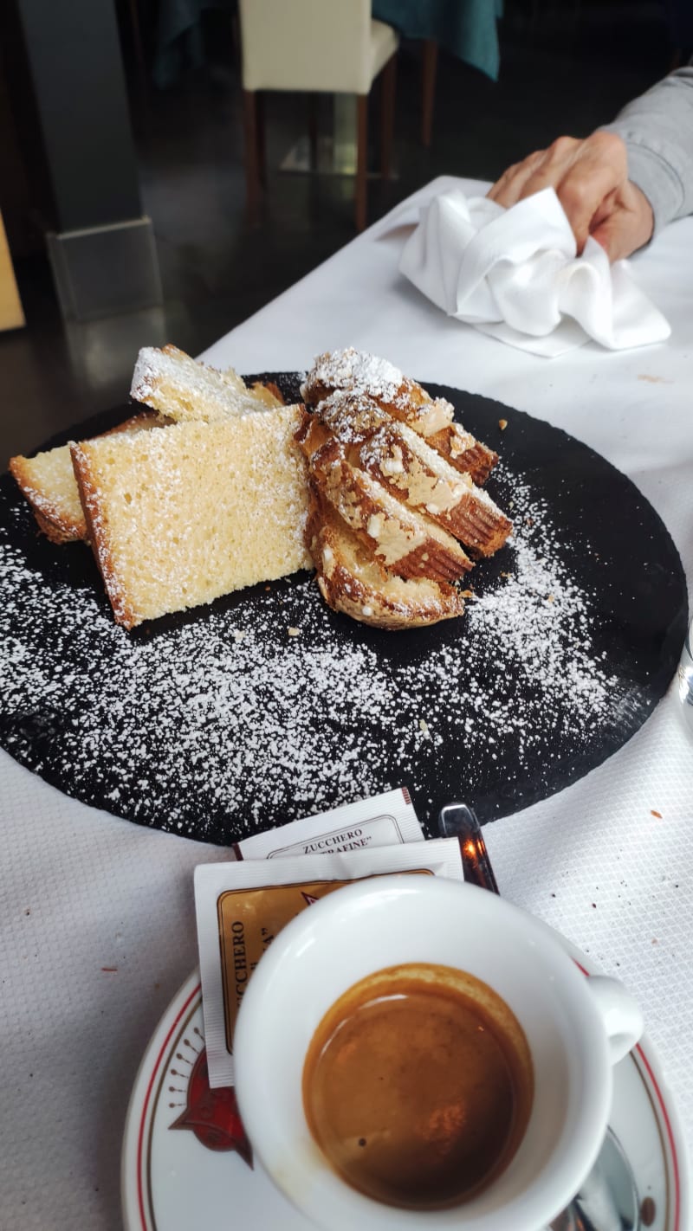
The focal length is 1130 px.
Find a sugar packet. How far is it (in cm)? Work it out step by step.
Location: (268, 907)
Edges: (202, 976), (456, 839)
Apparent size = √((456 − 202)² + (976 − 839)²) = 289 px
Actual size ≈ 7.1 cm
Depth = focal length × actual size ÷ apparent size = 1130 × 7.1 ÷ 289 = 27.8 cm
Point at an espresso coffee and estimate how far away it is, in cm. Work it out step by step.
Location: (418, 1085)
Edges: (411, 1208), (424, 964)
Apparent size = √((424 − 411)² + (1208 − 964)²) = 244 px
Actual size ≈ 5.2 cm
Depth = focal length × actual size ÷ apparent size = 1130 × 5.2 ÷ 244 = 24.1 cm
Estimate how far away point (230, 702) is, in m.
0.34
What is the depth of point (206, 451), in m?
0.38
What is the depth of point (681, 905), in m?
0.30
